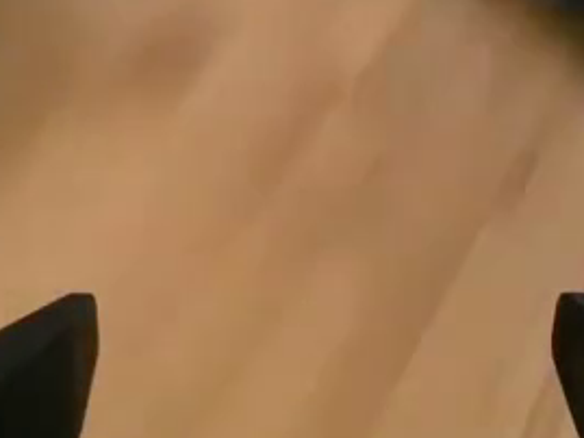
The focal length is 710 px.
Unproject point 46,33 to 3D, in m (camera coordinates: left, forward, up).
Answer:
(0.171, 0.476, 0.129)

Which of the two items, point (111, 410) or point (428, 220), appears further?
point (428, 220)

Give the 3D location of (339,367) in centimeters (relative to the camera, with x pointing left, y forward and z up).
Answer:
(-3.1, 46.9, -9.8)

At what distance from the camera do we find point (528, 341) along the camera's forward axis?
0.526m

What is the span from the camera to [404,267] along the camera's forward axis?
1.677ft

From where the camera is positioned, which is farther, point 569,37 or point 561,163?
point 569,37

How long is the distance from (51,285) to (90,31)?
186 millimetres

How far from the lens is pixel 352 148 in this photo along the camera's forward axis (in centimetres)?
53.0

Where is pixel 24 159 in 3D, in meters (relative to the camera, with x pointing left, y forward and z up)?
(0.172, 0.442, 0.039)

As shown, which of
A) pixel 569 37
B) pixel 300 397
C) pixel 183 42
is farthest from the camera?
pixel 569 37

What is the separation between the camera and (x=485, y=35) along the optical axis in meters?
0.615

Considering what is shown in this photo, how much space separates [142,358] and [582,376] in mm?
359

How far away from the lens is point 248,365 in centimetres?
44.8

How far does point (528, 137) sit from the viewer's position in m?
0.593

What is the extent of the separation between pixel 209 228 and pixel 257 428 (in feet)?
0.432

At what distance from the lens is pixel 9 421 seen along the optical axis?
0.255 feet

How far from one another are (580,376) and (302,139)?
42.6 cm

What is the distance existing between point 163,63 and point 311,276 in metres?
0.185

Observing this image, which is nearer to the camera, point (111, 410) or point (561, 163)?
point (111, 410)

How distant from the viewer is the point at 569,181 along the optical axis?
0.592m

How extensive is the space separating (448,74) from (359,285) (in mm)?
207

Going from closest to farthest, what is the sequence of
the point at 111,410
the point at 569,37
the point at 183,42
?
1. the point at 111,410
2. the point at 183,42
3. the point at 569,37

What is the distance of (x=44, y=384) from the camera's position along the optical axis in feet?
0.282
